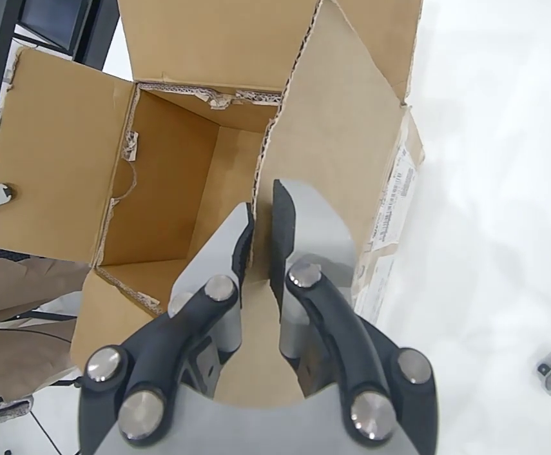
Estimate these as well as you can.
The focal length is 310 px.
Q: Report the point-to-point distance between the spot at pixel (528, 9) and the spot at pixel (370, 347). Report lengths in metres. Round it.
A: around 0.42 m
Q: distance the spot at pixel (434, 211) and the spot at pixel (258, 242)
Report lengths in metres. Round it.
A: around 0.30 m
Q: Let me know the depth of the spot at pixel (528, 9). Report lengths in metres. Round it.
A: around 0.28 m
Q: Who's closer to the camera, the spot at pixel (434, 211) or the spot at pixel (414, 3)?
A: the spot at pixel (414, 3)
Q: Is the spot at pixel (212, 184) nearer than 0.19 m to the camera or not? Reply YES or NO.
A: NO
